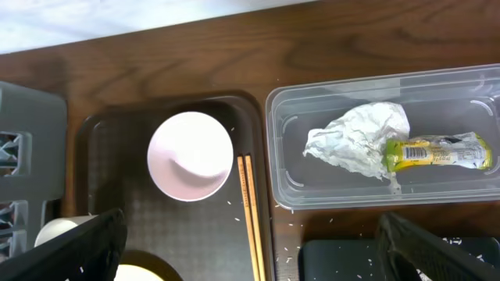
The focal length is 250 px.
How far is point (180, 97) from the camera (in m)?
0.407
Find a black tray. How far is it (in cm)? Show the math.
Pixel: (191, 232)
Edge pixels: (76, 200), (265, 184)
Span in the image = sqrt((265 - 76)^2 + (200 - 184)^2) = 190 px
Actual span: about 30.4 cm
Distance = focal length * actual span / span in the image = 250 * 30.4 / 190 = 40.0 cm
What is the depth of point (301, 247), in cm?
35.4
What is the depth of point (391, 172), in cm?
31.7
